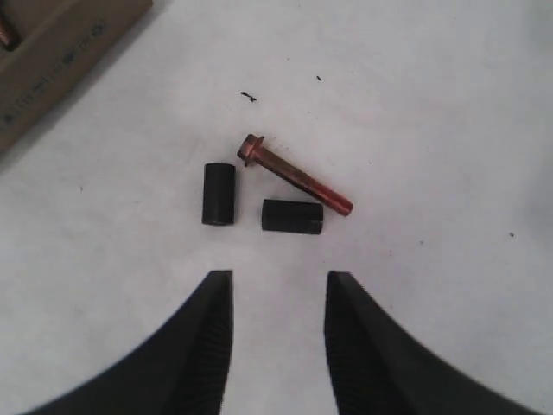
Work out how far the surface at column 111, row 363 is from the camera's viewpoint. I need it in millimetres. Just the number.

231

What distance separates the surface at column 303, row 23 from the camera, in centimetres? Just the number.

28.2

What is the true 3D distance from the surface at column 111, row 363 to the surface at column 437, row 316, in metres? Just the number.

0.187

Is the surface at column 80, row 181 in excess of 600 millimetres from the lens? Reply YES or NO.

NO

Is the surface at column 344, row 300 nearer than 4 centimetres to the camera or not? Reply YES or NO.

NO

